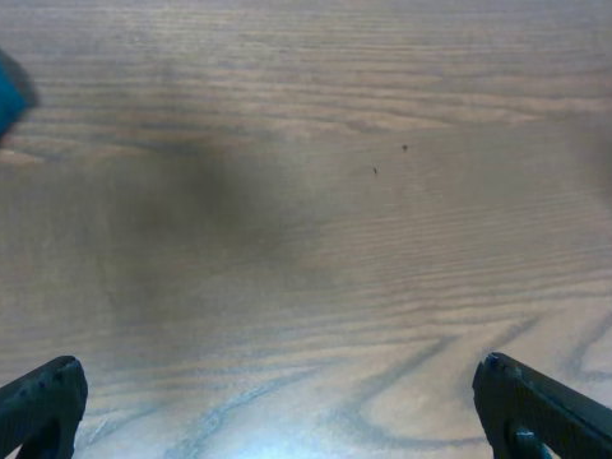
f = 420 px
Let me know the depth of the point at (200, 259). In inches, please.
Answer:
11.8 in
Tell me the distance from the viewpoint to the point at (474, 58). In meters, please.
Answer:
0.421 m
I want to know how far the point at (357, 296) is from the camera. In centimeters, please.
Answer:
31.9 cm
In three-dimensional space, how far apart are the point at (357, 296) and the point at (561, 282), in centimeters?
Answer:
18.7 cm
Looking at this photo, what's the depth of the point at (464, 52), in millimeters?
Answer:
420 mm
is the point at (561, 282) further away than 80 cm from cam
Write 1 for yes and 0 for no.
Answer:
0
